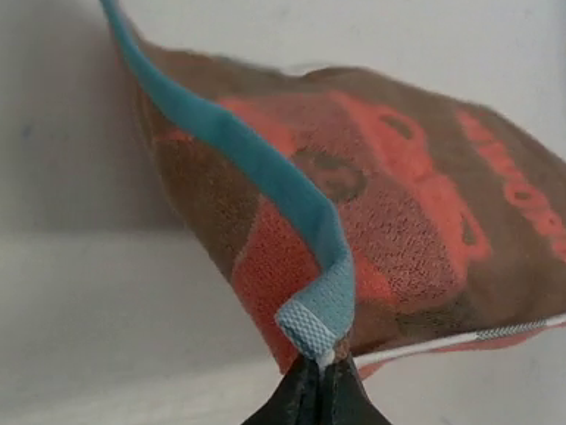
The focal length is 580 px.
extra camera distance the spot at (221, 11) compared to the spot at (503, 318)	0.138 metres
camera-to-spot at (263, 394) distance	0.353 metres
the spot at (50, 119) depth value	0.301 metres
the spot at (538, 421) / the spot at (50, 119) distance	0.494 metres
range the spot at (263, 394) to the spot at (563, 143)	0.429 metres
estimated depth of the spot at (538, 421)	0.523 metres
